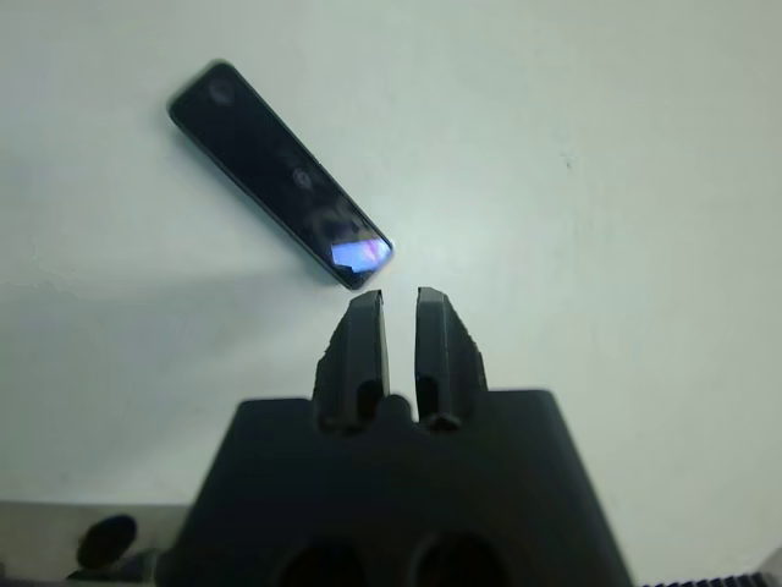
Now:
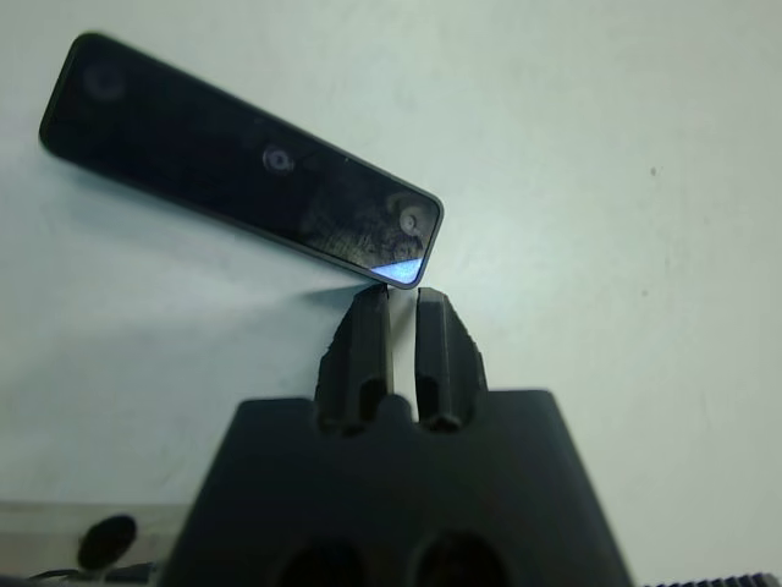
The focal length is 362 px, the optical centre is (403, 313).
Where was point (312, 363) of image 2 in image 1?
[319, 284]
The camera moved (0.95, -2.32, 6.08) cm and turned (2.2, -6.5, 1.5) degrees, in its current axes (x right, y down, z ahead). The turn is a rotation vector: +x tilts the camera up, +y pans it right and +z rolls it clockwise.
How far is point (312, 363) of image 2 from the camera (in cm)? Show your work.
Match in image 1: (319, 284)
Lens distortion: small
Without the rotation = (319, 284) rotated by (-2.2, 6.5, -1.5) degrees = (361, 300)
Shift in y = 300 - 363 = -63 px
Pixels from centre = 300 - 313 = -13 px
Depth = (focal length × move down - pixels from centre × move ahead) / shift = (362 × (-2.32) - (-13) × 6.08) / (-63) = (-839.84 - (-79.04)) / (-63) = -760.8 / (-63) = 12.1 cm
